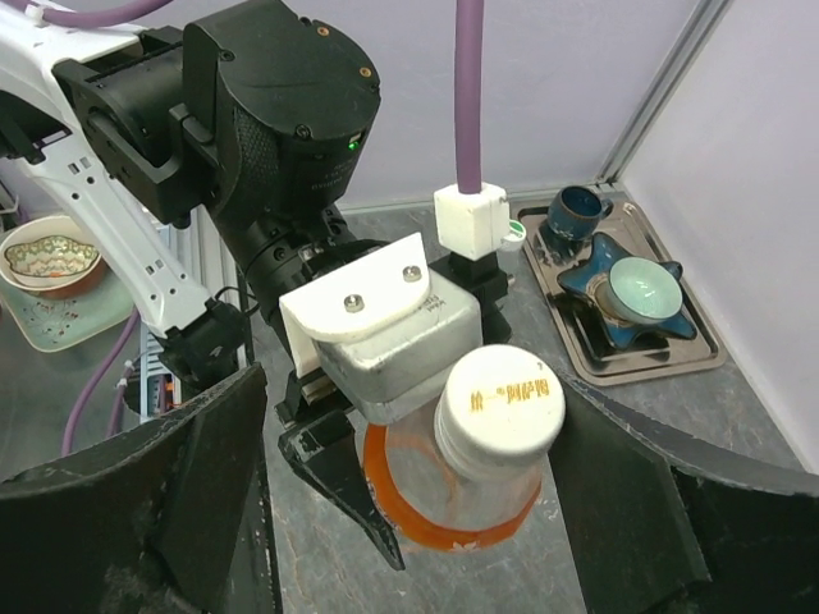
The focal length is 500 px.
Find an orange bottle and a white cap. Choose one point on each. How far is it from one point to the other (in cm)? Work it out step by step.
Orange bottle: pixel (451, 511), depth ≈ 15.1 cm
White cap: pixel (499, 398), depth ≈ 11.4 cm
Difference in the image plane ≈ 4.2 cm
Depth difference = 15.1 − 11.4 = 3.7 cm
Distance = √(difference in the image plane² + depth difference²) = √(4.2² + 3.7²) = 5.6 cm
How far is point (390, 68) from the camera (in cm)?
69.1
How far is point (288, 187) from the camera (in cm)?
18.7
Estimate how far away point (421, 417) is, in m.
0.149
